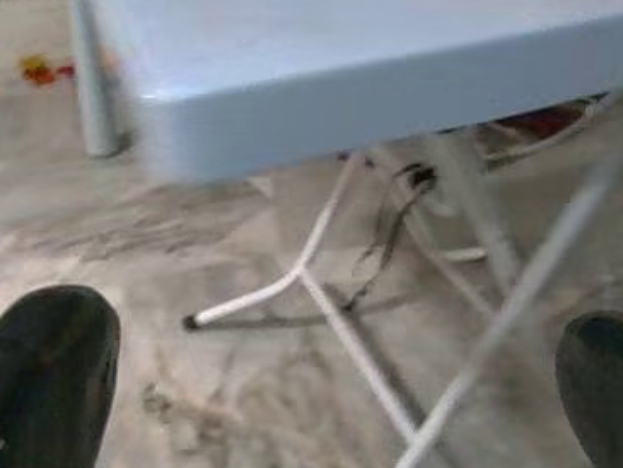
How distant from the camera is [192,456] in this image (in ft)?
3.243

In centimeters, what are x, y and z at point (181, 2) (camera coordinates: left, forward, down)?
(7.1, 39.3, -12.7)

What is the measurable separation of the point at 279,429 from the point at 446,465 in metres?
0.249

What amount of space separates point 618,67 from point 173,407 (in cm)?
86.7

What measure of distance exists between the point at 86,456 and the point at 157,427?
0.999 meters

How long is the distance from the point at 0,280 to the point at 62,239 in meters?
0.150

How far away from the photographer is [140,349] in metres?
1.159

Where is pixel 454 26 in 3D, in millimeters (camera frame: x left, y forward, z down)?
(-68, 342, -99)

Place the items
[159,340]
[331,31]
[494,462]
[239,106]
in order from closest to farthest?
[239,106]
[331,31]
[494,462]
[159,340]

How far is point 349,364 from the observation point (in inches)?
44.62

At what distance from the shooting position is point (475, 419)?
3.422 ft

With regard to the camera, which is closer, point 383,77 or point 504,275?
point 383,77

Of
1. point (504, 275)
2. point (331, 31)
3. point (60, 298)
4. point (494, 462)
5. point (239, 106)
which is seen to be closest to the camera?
point (60, 298)

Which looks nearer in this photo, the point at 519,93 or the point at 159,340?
the point at 519,93

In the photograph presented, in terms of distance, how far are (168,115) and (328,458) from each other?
0.789 metres

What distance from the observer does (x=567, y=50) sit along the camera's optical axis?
343 millimetres

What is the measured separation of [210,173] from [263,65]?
0.053 meters

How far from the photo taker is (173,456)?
988 mm

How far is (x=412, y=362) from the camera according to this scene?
3.712 ft

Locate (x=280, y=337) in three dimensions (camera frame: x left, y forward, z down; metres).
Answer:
(0.052, 1.182, 0.177)

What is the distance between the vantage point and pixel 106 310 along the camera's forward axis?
0.310 feet

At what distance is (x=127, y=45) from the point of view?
34.8 centimetres

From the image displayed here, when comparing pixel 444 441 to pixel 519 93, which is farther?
pixel 444 441
